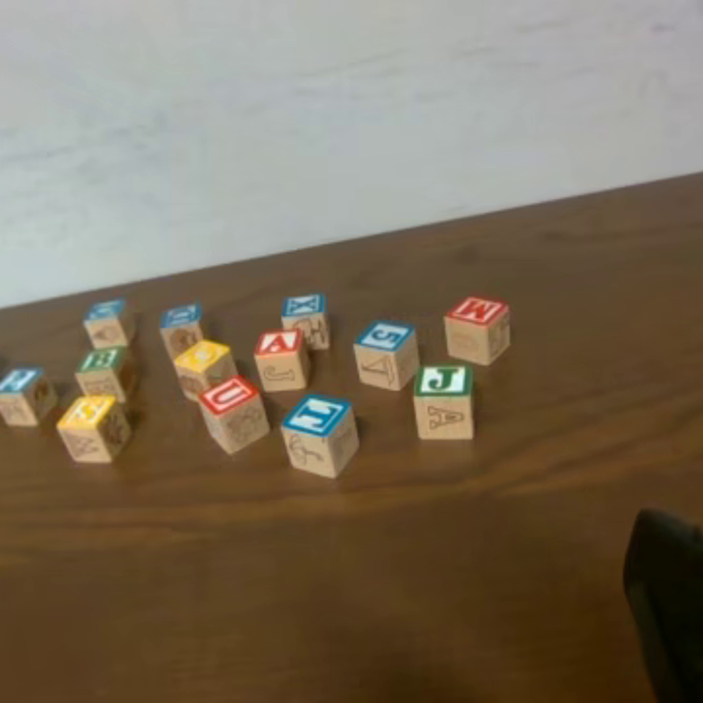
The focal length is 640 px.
If the blue-faced cube @ [26, 399] gets towed away from the middle of the image, which side goes last, left or right? -> right
If x increases rightward in the image, is the image x of the animal-picture cube @ [385, 350] minus the image x of the blue-faced cube @ [26, 399] positive or negative? -> positive
